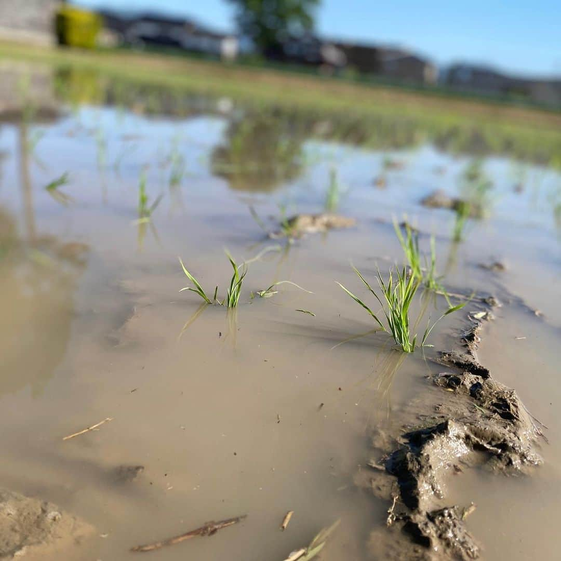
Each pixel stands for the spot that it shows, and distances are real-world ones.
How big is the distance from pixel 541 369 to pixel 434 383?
1.18 ft

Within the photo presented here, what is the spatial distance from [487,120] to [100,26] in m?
15.6

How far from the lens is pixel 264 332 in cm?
136

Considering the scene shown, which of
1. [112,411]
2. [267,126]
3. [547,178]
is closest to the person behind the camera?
[112,411]

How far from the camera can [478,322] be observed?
1.54 meters

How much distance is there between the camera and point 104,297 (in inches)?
59.3

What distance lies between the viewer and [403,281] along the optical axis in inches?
51.1

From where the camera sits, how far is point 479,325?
151cm

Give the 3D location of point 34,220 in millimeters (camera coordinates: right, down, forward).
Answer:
(-1012, -246, 2078)

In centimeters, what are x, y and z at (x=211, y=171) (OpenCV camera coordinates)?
(-48, -76, 352)

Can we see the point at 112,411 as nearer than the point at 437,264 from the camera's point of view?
Yes

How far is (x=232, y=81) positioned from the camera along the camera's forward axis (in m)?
19.2

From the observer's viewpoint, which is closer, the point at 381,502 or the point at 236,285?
the point at 381,502

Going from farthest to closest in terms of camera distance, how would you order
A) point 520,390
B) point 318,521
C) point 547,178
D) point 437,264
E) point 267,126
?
point 267,126 > point 547,178 > point 437,264 > point 520,390 > point 318,521

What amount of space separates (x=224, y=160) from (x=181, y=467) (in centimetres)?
331

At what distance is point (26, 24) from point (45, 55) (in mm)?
4186

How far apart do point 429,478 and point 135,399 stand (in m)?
0.61

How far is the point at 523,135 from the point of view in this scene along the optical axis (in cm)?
1179

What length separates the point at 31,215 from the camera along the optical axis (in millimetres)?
2125

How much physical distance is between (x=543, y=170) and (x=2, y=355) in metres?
6.32

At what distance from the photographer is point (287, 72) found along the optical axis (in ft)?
75.7

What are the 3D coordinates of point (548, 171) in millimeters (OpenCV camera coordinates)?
(3176, -1291, 6004)

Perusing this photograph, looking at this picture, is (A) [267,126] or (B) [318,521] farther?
(A) [267,126]
